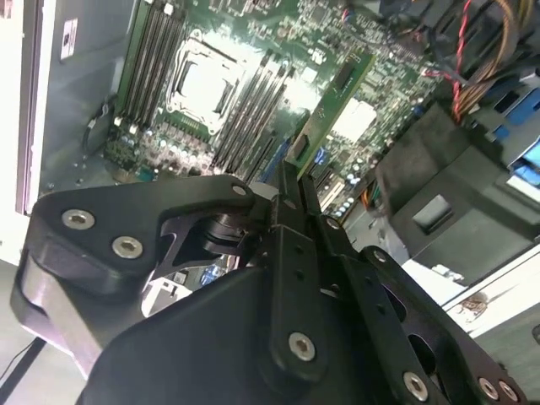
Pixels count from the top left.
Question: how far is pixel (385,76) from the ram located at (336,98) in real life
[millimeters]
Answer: 228 millimeters

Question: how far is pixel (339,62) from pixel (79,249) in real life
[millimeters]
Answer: 338 millimeters

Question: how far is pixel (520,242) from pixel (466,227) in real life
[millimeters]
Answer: 47 millimeters

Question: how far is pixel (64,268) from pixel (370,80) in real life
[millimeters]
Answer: 350 millimeters

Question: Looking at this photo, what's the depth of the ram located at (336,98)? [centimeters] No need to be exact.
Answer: 15 centimeters

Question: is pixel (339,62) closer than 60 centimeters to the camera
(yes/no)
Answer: Yes

